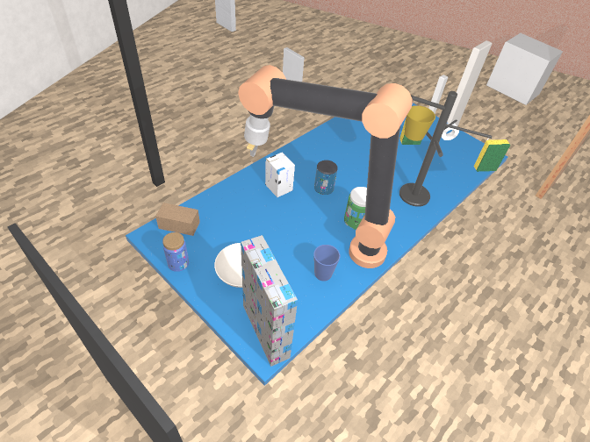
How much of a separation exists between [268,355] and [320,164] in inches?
27.41

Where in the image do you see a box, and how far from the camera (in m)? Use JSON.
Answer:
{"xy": [177, 218], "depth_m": 1.415}

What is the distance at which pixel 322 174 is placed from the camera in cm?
154.0

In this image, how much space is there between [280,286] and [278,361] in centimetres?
29.6

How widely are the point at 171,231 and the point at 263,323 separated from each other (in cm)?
53.1

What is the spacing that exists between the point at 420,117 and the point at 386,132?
0.376m

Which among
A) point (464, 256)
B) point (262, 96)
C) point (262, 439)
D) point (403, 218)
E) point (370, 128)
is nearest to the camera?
point (370, 128)

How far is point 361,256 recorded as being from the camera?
1397 mm

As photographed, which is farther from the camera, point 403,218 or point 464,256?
point 464,256

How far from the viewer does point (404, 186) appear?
1.655 metres

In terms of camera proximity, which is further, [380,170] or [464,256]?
[464,256]

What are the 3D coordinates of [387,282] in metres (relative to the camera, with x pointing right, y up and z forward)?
(0.479, -0.319, 2.265)

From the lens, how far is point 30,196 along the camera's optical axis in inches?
98.37

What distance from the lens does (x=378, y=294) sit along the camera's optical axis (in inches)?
87.25

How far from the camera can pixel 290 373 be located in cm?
192.4

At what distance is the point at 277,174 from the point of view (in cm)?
150.8

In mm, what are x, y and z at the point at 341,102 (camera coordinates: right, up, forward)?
(114, 288, 1067)

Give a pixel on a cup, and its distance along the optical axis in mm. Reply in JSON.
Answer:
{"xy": [416, 127], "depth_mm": 1303}

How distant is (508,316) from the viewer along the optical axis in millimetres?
2177
